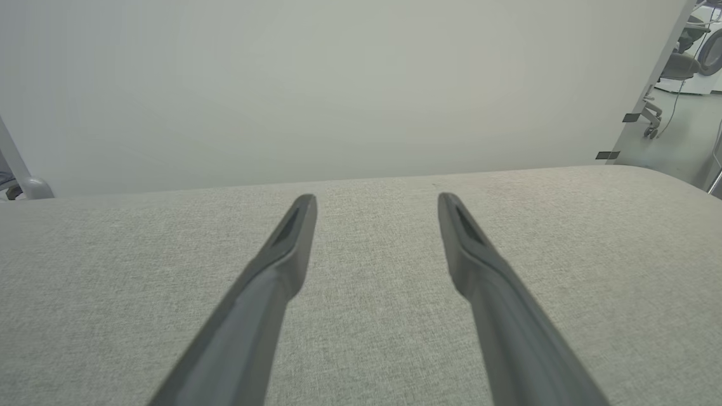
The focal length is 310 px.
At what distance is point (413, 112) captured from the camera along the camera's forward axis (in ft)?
1.833

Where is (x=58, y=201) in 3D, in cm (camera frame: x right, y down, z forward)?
(-31.6, -0.1, 31.5)

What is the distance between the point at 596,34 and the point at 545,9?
12.2 cm

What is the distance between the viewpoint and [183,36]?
0.433 metres

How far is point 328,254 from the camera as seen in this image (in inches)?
10.05

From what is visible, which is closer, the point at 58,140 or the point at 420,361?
the point at 420,361

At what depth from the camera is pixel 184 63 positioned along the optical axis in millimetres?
455

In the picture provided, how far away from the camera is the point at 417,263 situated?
252mm

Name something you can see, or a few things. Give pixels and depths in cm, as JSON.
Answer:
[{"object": "pale wall", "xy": [340, 59], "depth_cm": 48.4}]

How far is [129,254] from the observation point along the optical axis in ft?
0.792

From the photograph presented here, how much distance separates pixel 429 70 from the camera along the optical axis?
0.515 meters

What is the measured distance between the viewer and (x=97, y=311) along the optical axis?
19.9cm

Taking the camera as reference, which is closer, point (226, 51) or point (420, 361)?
point (420, 361)

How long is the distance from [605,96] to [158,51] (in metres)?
0.818

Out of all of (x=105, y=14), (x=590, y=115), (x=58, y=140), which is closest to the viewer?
(x=105, y=14)

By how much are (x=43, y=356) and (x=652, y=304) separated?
413 millimetres

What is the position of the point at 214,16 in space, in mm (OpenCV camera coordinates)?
(-210, -268, 423)

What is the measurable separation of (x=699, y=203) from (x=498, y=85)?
1.121 feet
